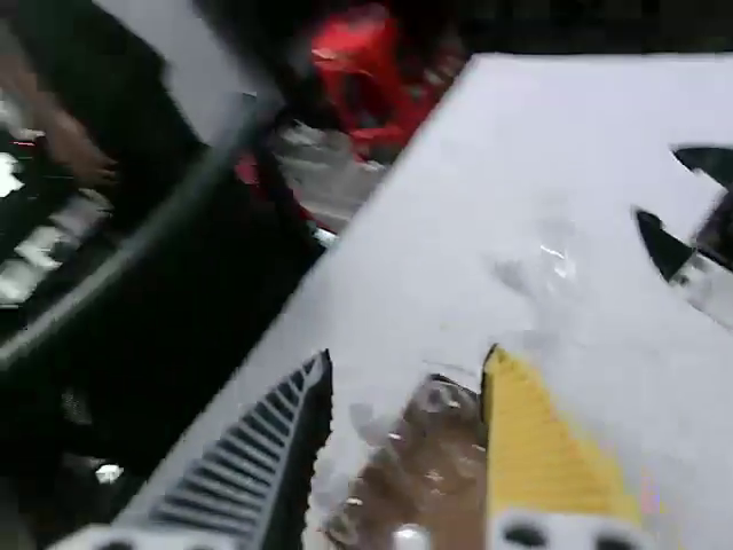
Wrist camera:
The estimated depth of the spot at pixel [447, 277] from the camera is 555 millimeters.
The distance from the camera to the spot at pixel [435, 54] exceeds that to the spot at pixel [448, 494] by 1652 millimeters.
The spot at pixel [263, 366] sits 578 millimeters from the camera.
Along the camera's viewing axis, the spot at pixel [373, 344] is 538 millimeters out.
